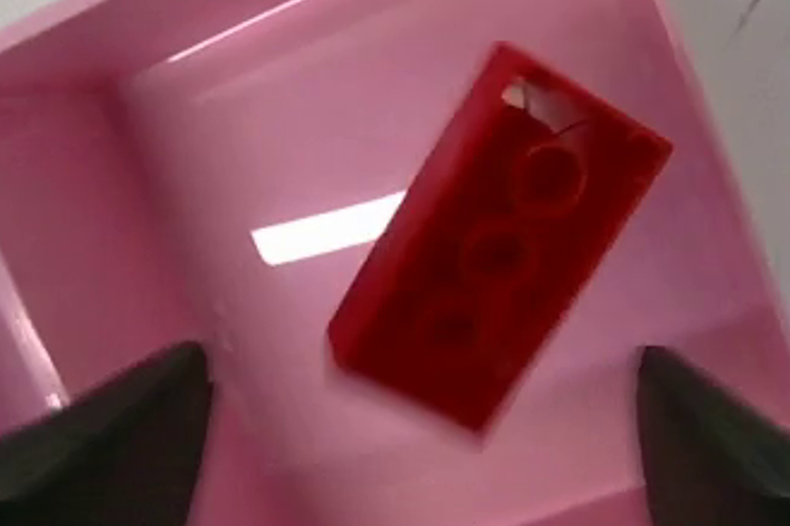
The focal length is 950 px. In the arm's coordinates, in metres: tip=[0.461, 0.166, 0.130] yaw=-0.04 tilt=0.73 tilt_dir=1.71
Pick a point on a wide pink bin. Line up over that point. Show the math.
Wide pink bin: at (222, 133)
Where the gripper would land: (501, 255)
Offset right in the picture ≈ -0.076 m
Offset up in the picture ≈ 0.033 m
Picture right, in the arm's axes = (cos(yaw), sin(yaw)) = (cos(-0.04), sin(-0.04)) = (0.999, -0.040)
Picture up, in the arm's axes = (-sin(yaw), cos(yaw)) = (0.040, 0.999)
Move = offset right · picture right + offset up · picture up = -0.076 · (0.999, -0.040) + 0.033 · (0.040, 0.999) = (-0.075, 0.036) m
Target = tip + move = (0.461, 0.166) + (-0.075, 0.036) = (0.386, 0.202) m
Length of the move = √((-0.075)² + 0.036²) = 0.083 m
Lined up before moving (within 0.02 m)? 0.083 ≥ 0.02, so no
